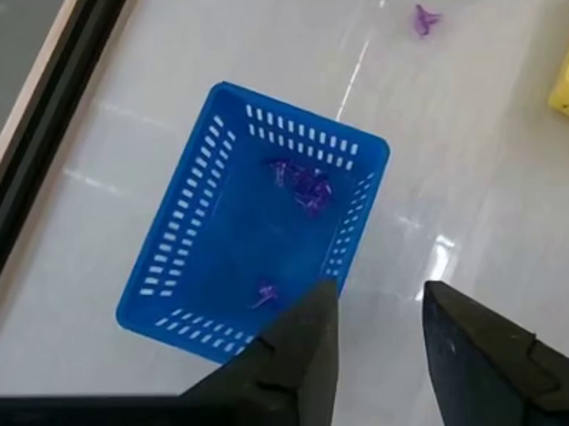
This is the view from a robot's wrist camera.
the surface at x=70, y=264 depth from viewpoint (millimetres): 333
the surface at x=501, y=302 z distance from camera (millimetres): 304
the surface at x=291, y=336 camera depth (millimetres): 76
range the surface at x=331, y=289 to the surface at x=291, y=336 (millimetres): 25
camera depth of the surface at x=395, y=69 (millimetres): 335
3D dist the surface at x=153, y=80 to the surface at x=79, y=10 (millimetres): 70
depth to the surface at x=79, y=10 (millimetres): 347
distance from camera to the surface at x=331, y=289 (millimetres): 99
